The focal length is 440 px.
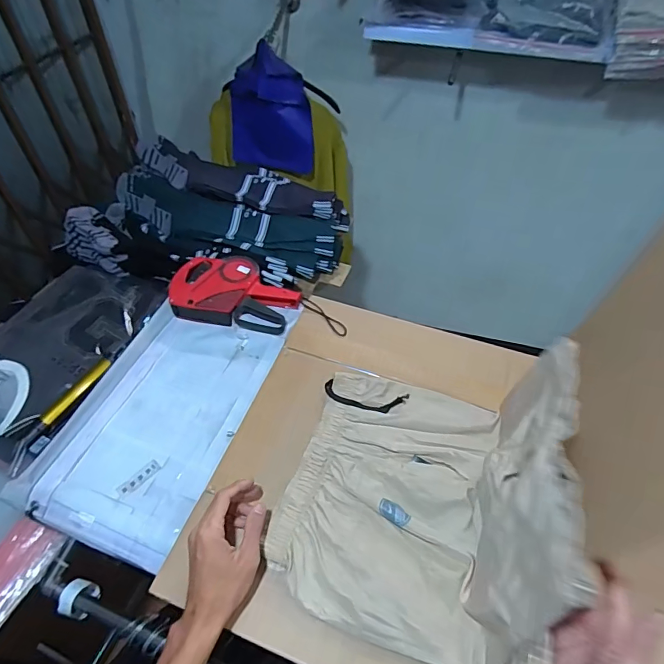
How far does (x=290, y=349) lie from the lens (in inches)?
29.21

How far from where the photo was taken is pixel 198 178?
1.098 m

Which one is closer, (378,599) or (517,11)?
(378,599)

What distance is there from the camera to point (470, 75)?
4.678 ft

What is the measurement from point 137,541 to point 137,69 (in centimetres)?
192.3

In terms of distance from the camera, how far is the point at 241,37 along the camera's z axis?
1605mm

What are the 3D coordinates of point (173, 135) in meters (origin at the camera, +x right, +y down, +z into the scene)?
(-0.625, -0.775, 1.747)

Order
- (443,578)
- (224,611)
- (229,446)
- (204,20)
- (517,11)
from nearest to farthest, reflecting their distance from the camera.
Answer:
(224,611)
(443,578)
(229,446)
(517,11)
(204,20)

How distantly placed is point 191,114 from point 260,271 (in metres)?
1.195

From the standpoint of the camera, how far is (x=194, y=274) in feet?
2.657

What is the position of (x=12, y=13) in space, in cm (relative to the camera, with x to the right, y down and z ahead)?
(-108.8, -108.5, 151.2)

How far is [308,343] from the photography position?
74.8 cm

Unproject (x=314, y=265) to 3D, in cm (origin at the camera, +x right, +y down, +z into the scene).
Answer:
(-3.8, -14.8, 98.5)

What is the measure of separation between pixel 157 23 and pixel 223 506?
1.714 m

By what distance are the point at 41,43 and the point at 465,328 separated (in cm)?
194.0

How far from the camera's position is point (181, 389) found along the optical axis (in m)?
0.705

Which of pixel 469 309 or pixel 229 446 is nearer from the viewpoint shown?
pixel 229 446

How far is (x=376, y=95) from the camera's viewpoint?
1.554m

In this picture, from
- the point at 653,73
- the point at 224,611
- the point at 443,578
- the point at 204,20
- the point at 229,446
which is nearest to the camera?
the point at 224,611

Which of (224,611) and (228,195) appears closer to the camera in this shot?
(224,611)

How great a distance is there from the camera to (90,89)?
183.3 cm

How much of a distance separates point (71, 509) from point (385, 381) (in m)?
0.466

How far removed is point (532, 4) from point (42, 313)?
1.369 meters
